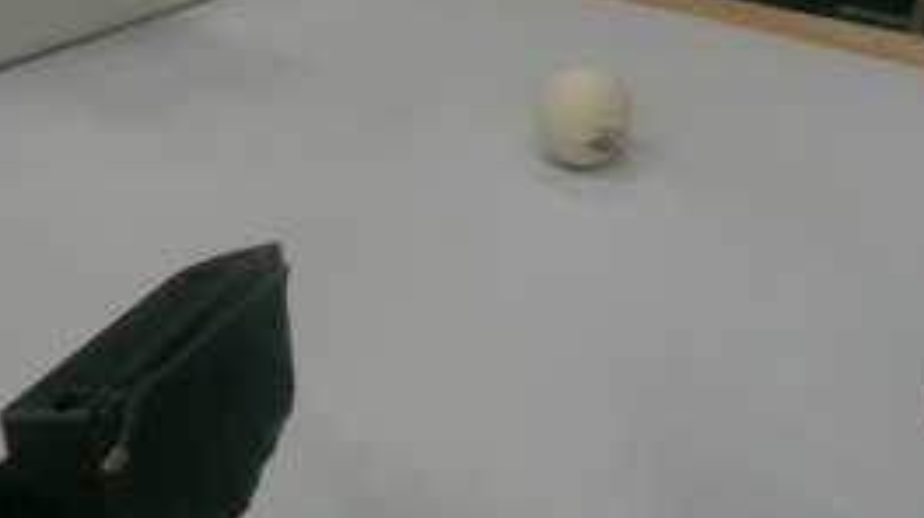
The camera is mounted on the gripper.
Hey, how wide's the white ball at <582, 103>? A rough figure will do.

0.04 meters

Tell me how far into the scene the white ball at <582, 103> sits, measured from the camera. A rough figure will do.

0.29 meters

